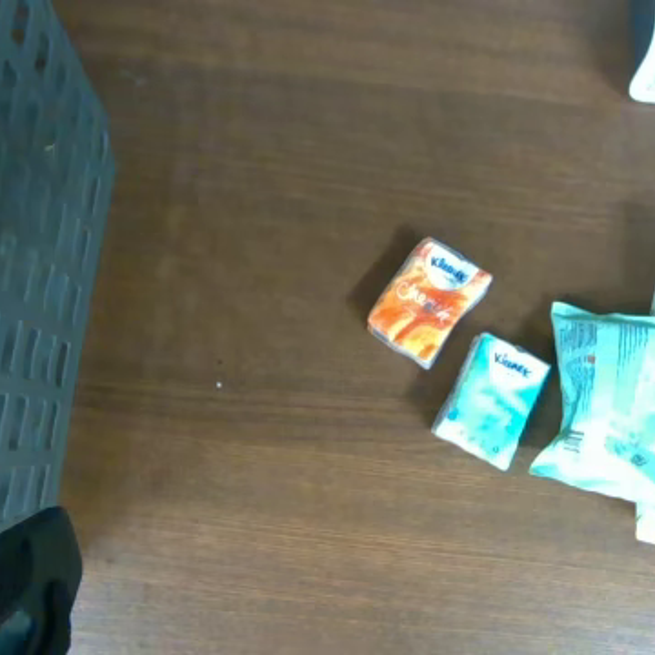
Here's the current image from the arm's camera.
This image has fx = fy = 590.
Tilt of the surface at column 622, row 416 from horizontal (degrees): 10
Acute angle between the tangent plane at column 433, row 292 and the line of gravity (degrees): 86
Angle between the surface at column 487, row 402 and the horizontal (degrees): 4
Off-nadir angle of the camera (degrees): 12
